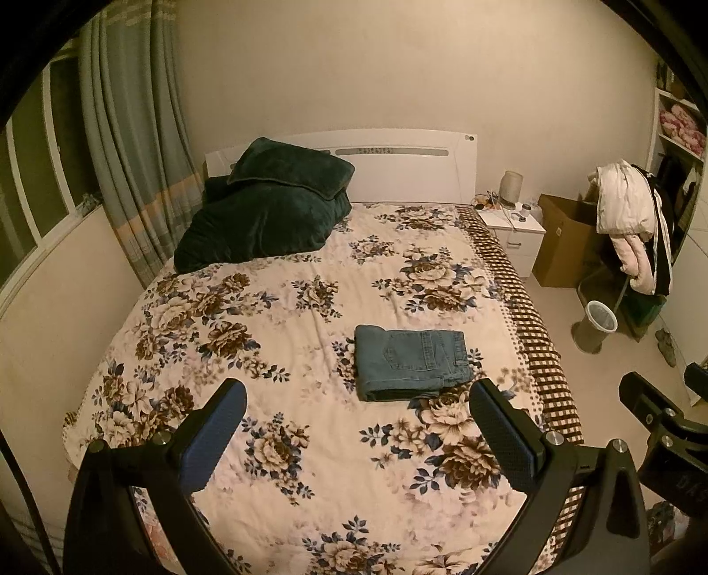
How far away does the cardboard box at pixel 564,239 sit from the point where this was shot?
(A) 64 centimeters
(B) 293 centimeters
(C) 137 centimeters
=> (C) 137 centimeters
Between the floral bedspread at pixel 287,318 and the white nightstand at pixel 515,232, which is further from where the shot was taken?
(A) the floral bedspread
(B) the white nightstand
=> (B) the white nightstand
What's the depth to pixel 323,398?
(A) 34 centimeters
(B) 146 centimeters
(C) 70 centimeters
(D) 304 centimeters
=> (C) 70 centimeters
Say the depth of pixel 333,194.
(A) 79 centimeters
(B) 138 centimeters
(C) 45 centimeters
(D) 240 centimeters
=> (B) 138 centimeters
